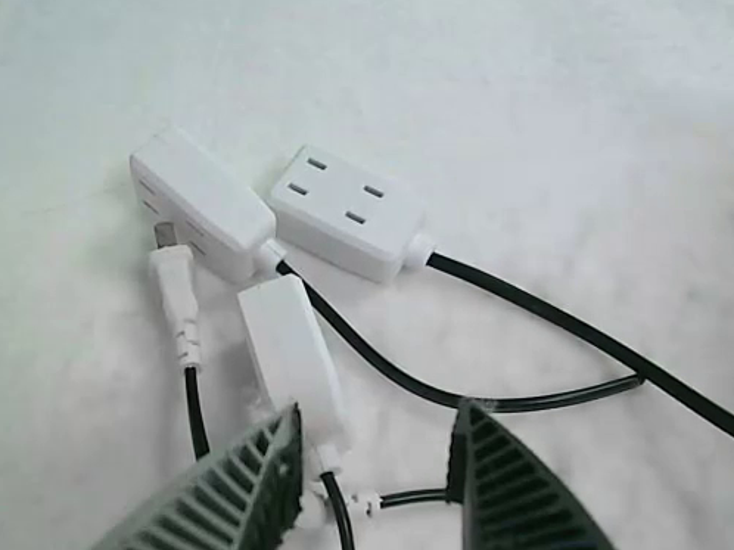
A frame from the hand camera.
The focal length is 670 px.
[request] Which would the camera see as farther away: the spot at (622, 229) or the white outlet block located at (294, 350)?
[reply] the spot at (622, 229)
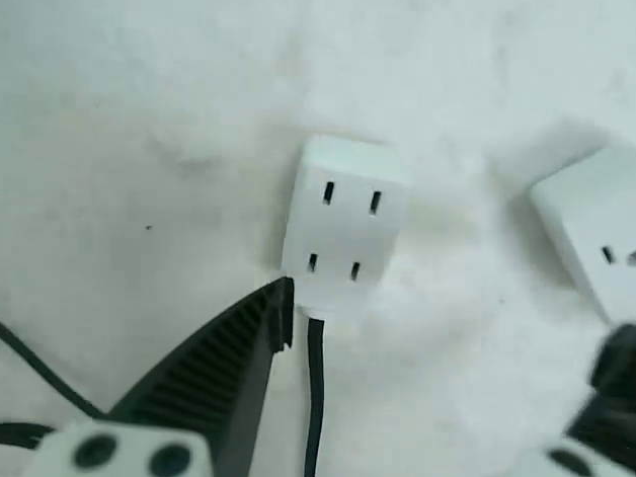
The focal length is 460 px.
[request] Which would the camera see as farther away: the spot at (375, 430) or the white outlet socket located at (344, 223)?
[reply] the spot at (375, 430)
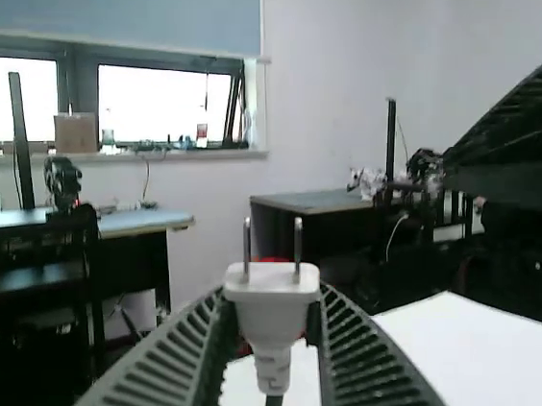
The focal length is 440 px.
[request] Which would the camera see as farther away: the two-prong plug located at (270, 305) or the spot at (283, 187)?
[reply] the spot at (283, 187)
